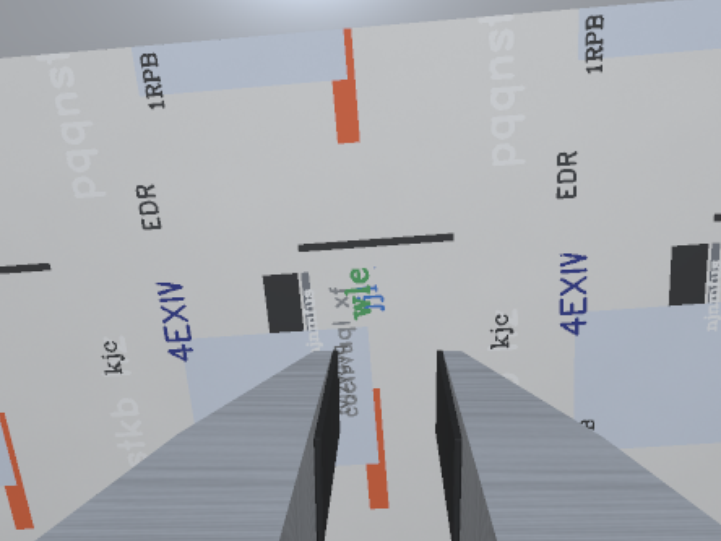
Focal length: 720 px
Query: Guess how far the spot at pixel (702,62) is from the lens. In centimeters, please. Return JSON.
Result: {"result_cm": 17.8}
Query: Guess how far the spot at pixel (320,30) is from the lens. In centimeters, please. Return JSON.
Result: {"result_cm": 17.8}
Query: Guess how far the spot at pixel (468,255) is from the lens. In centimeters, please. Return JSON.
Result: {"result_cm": 19.4}
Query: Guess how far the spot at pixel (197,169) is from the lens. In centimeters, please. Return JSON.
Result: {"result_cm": 18.8}
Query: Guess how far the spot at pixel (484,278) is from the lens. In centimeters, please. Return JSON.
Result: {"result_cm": 19.5}
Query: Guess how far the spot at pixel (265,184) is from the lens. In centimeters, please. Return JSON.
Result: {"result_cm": 18.9}
